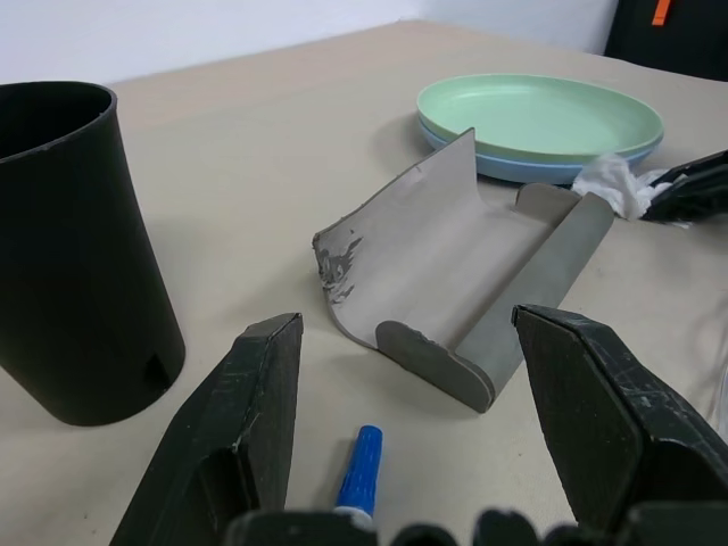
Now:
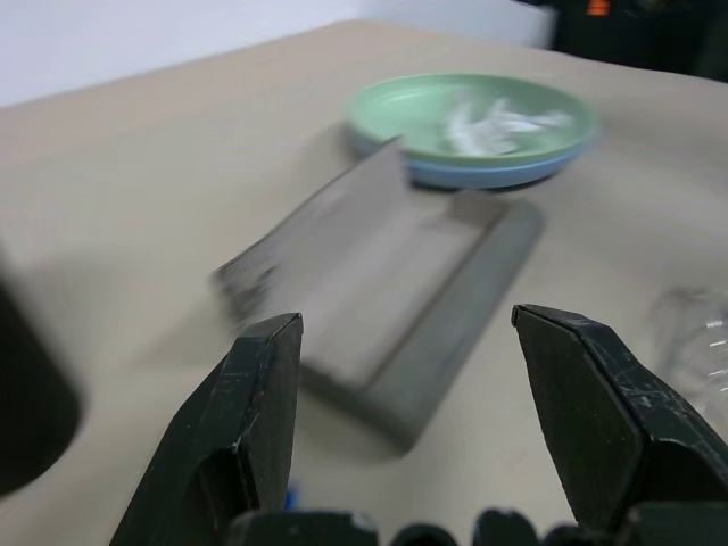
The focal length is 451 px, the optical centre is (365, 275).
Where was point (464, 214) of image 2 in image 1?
[533, 206]
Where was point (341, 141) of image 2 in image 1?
[410, 132]
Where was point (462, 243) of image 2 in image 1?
[530, 233]
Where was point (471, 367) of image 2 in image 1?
hidden
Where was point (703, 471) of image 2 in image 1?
on the gripper
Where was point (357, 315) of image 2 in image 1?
[432, 290]
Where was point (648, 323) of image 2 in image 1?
[714, 318]
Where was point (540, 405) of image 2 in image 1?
on the gripper
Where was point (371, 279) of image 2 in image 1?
[443, 259]
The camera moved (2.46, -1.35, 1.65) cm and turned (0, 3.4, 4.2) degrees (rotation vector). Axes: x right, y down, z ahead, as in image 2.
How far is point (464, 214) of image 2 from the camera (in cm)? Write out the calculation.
In image 1: (533, 206)
Lens distortion: small
Without the rotation = (533, 206) rotated by (0, -3.4, -4.2) degrees = (498, 196)
Disparity in x = 498 − 464 = 34 px
Pixels from centre = 498 − 365 = 133 px
Depth = (focal length × move right − pixels from centre × move ahead) ÷ disparity = (451 × 2.46 − 133 × 1.65) ÷ 34 = (1109.46 − 219.45) ÷ 34 = 890.01 ÷ 34 = 26.2 cm
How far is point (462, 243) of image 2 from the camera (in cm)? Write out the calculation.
In image 1: (530, 233)
Lens distortion: small
Without the rotation = (530, 233) rotated by (0, -3.4, -4.2) degrees = (497, 223)
Disparity in x = 497 − 462 = 35 px
Pixels from centre = 497 − 365 = 132 px
Depth = (focal length × move right − pixels from centre × move ahead) ÷ disparity = (451 × 2.46 − 132 × 1.65) ÷ 35 = (1109.46 − 217.8) ÷ 35 = 891.66 ÷ 35 = 25.5 cm
